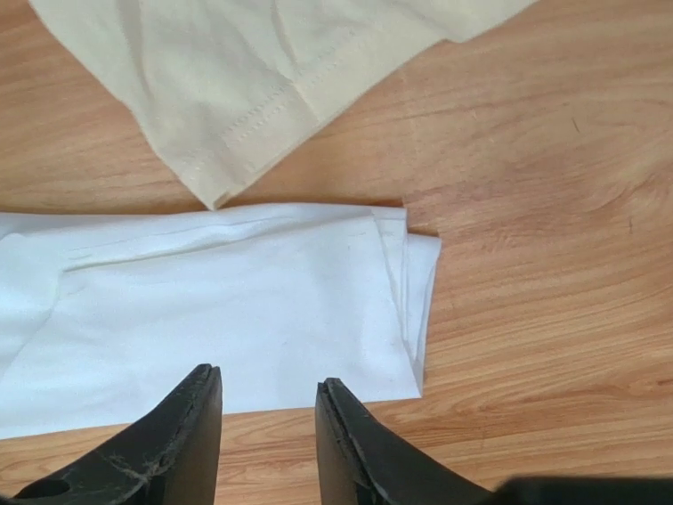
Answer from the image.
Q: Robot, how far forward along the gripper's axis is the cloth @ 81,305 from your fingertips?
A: 6.7 cm
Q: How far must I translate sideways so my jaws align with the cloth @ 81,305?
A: 7.4 cm to the left
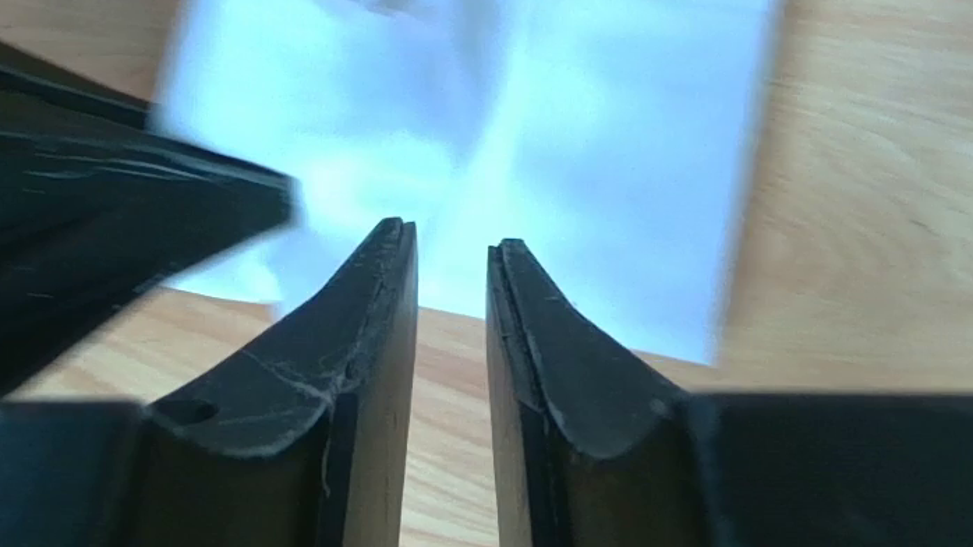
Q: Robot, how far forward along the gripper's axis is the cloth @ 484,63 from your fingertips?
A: 4.3 cm
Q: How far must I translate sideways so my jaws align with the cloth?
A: 0.7 cm to the right
